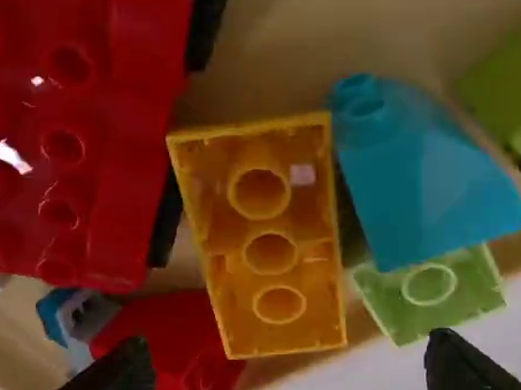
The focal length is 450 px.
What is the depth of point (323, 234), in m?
0.10
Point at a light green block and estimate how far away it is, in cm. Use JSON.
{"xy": [429, 292], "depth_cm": 11.3}
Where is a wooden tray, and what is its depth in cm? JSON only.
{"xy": [349, 16], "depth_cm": 10.1}
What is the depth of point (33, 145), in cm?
9.0
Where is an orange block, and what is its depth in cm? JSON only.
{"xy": [270, 246], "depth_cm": 10.7}
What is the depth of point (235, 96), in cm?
10.9
